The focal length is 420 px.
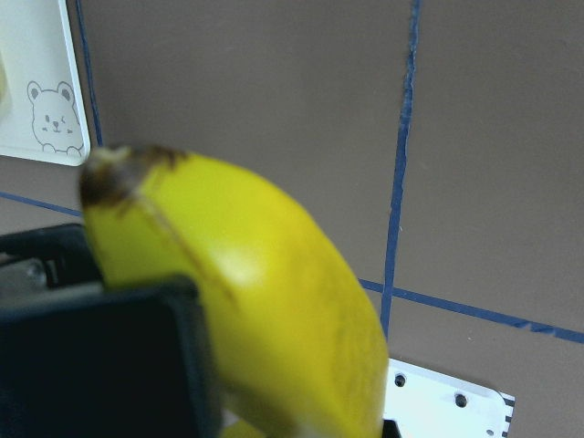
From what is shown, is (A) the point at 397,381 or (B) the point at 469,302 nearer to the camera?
(B) the point at 469,302

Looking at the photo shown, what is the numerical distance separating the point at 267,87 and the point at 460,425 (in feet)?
1.277

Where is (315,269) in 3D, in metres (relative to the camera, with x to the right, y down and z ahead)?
(0.005, 0.013, 0.103)

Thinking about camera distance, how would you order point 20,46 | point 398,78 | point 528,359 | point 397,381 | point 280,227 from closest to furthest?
point 280,227
point 398,78
point 528,359
point 397,381
point 20,46

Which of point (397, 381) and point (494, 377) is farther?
point (397, 381)

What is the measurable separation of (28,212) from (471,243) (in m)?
0.673

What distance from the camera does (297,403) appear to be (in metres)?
0.100

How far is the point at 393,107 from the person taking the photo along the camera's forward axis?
36.7 centimetres

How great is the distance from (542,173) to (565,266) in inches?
3.16

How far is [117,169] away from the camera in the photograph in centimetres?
8.7

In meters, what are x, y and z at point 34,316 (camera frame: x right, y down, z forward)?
(-0.039, 0.015, 0.064)

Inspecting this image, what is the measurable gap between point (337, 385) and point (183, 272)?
0.049 m

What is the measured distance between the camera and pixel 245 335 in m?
0.089

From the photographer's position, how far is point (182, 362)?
65 mm

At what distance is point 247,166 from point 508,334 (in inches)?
11.95

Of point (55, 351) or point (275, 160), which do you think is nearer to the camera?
point (55, 351)

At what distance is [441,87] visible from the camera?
34.4 centimetres

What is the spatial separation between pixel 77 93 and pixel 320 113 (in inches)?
13.47

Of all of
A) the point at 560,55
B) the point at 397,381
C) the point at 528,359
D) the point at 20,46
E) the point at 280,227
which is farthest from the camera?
the point at 20,46

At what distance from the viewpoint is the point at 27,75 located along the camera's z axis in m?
0.581

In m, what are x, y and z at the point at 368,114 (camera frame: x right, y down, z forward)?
(0.067, -0.093, 0.379)

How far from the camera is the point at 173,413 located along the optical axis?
64mm

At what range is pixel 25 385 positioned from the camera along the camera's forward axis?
6.4cm
